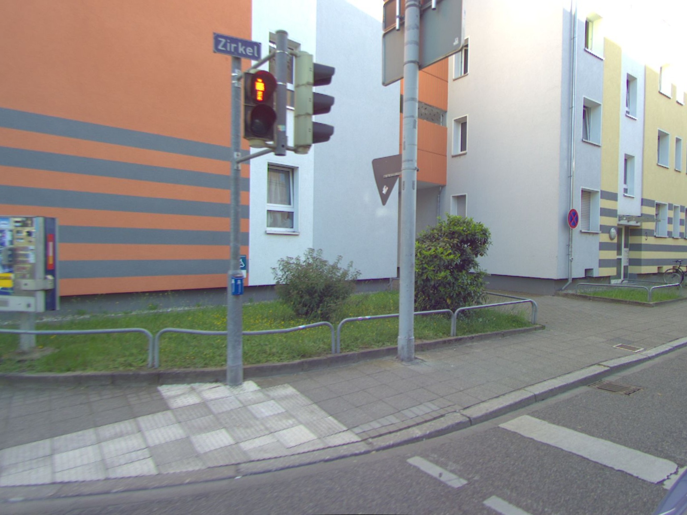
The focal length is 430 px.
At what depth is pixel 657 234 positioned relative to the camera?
1613 centimetres

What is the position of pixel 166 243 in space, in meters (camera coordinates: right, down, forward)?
(-3.35, -0.25, 8.26)

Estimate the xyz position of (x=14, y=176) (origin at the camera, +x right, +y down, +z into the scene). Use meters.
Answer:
(-5.08, -1.21, 6.82)

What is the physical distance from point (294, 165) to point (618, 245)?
1159cm

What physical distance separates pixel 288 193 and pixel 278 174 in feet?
1.62

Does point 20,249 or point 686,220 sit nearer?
point 20,249

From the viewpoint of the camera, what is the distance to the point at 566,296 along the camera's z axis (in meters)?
12.0

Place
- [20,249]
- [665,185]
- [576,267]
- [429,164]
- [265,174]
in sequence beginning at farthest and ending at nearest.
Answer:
[665,185], [429,164], [576,267], [265,174], [20,249]

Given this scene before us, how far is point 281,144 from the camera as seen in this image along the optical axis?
3860mm

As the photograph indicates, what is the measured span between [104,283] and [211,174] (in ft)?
9.10

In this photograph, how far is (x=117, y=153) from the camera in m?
7.66

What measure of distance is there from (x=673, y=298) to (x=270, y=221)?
11.0 m

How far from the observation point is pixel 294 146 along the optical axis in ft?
13.0

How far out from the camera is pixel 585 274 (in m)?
13.6

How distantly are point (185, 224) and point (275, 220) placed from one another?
7.07 ft

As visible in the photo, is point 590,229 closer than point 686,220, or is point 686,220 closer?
point 590,229

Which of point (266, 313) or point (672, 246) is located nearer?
point (266, 313)

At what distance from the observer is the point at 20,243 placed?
4829mm

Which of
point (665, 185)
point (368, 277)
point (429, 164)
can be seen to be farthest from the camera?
point (665, 185)

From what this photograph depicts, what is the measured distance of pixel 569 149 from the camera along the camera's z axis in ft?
40.9

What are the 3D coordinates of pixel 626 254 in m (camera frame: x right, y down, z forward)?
(10.70, -0.10, 15.65)

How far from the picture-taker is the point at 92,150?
24.4ft

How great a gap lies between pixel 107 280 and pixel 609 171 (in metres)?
14.8
